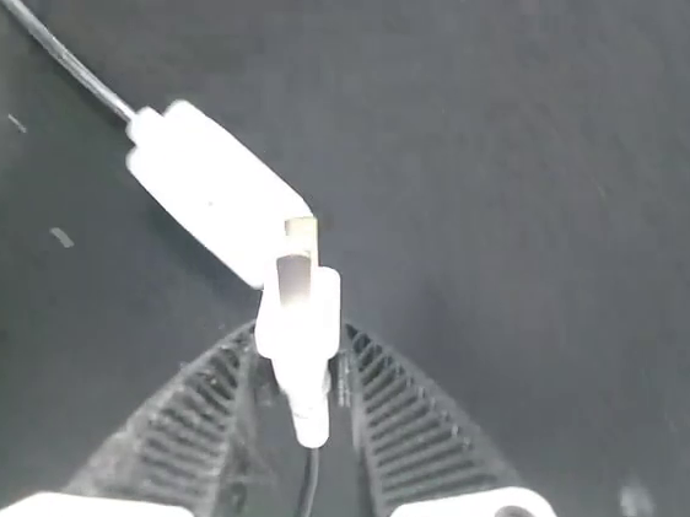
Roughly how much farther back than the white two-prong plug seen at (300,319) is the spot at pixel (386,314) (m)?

0.075 metres

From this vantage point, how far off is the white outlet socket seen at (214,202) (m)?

0.167 metres

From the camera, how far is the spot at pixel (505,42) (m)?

0.199 metres

